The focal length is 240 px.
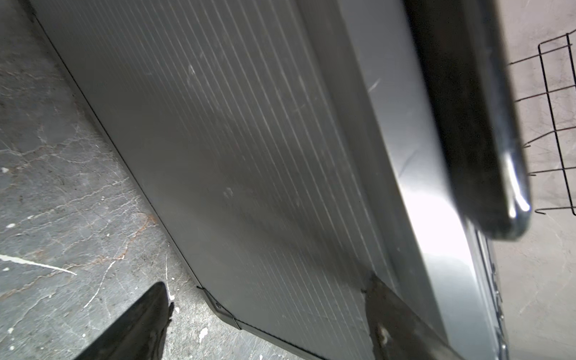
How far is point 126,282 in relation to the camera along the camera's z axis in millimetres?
192

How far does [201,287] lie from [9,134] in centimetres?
18.0

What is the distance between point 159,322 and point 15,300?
0.141m

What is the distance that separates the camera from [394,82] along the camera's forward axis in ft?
0.226

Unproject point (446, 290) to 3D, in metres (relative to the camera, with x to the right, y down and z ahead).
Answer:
(0.054, 0.035, 0.091)

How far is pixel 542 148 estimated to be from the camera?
58.0 cm

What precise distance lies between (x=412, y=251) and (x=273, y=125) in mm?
61

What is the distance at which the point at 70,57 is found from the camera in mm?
148

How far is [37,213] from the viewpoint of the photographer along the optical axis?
15.4 centimetres

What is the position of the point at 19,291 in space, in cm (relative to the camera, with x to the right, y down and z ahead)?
(-17.4, 6.8, 14.5)

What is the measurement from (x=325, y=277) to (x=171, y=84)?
10.9 centimetres

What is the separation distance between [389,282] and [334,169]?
0.150 ft

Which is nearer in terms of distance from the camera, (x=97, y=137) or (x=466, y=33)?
(x=466, y=33)

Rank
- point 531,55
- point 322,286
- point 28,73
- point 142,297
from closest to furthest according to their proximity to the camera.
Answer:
point 142,297
point 322,286
point 28,73
point 531,55

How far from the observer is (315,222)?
10.0 cm

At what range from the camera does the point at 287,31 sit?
0.221ft

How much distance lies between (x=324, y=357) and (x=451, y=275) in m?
0.096

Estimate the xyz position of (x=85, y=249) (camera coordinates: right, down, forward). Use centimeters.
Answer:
(-15.4, 4.9, 17.3)

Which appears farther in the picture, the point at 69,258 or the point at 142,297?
the point at 69,258

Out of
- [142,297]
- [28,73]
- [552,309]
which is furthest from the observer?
[552,309]

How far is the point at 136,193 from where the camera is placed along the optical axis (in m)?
0.203

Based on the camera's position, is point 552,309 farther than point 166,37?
Yes

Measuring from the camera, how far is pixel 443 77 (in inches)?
2.76
